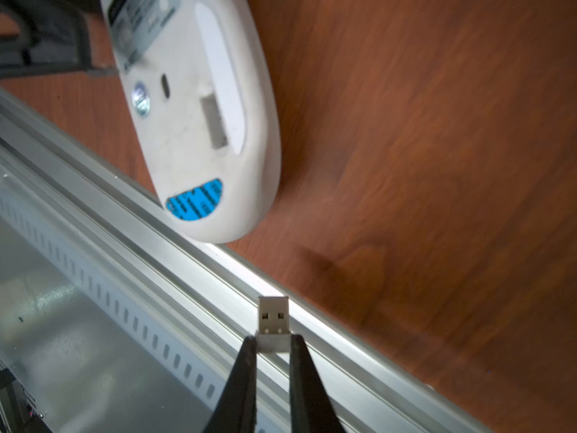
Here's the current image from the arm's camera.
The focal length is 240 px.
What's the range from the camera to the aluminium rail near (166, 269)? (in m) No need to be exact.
0.16 m
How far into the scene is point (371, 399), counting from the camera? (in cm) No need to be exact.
13 cm
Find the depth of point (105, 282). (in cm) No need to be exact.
19 cm
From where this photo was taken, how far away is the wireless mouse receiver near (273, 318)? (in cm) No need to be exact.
10 cm
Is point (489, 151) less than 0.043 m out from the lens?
nope
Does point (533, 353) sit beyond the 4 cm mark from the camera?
yep
